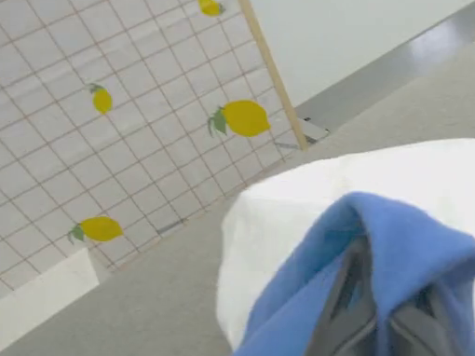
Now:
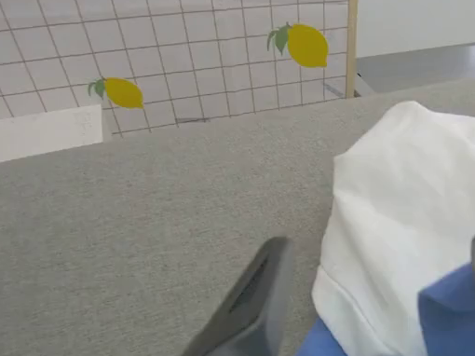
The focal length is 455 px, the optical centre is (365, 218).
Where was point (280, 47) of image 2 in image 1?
[222, 130]
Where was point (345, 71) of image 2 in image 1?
[289, 124]
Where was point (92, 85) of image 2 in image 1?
[71, 233]
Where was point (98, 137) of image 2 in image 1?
[93, 279]
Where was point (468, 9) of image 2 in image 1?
[379, 19]
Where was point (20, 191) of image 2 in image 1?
out of view
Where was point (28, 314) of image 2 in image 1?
out of view
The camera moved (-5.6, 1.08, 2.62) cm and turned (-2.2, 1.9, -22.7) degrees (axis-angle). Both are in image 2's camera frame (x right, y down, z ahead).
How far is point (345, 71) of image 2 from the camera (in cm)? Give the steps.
In image 1: (289, 124)
Lens distortion: small
With the camera's turn undone = (289, 124) rotated by (2.2, -1.9, 22.7) degrees = (319, 80)
Parallax in x = 319 - 345 = -26 px
Pixels from centre = 319 - 365 = -46 px
Depth = (focal length * move right - pixels from centre * move ahead) / parallax = (455 * (-5.6) - (-46) * 2.62) / (-26) = (-2548 - (-120.52)) / (-26) = -2427.48 / (-26) = 93.4 cm
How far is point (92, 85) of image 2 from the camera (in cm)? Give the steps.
In image 1: (71, 233)
Lens distortion: small
With the camera's turn undone = (71, 233) rotated by (2.2, -1.9, 22.7) degrees = (69, 95)
Parallax in x = 69 - 92 = -23 px
Pixels from centre = 69 - 365 = -296 px
Depth = (focal length * move right - pixels from centre * move ahead) / parallax = (455 * (-5.6) - (-296) * 2.62) / (-23) = (-2548 - (-775.52)) / (-23) = -1772.48 / (-23) = 77.1 cm
